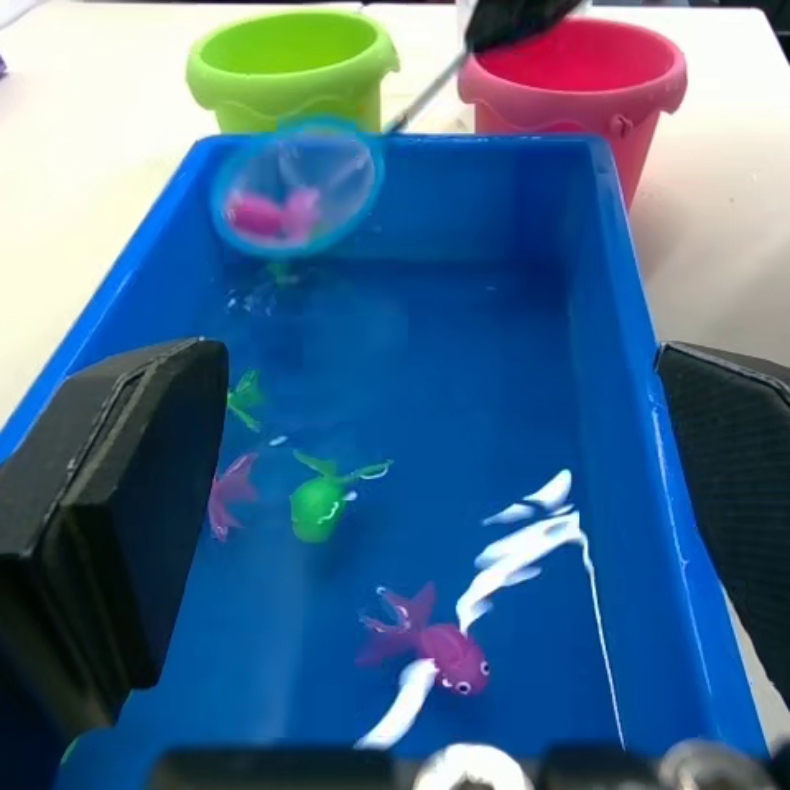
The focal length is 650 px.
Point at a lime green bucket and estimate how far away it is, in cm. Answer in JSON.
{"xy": [278, 48], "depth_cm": 38.8}
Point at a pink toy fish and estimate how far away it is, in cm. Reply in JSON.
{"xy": [231, 489], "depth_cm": 23.5}
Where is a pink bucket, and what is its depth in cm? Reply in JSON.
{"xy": [603, 78], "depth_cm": 35.2}
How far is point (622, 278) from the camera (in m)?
0.211
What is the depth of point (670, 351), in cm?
9.4
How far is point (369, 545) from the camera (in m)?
0.216
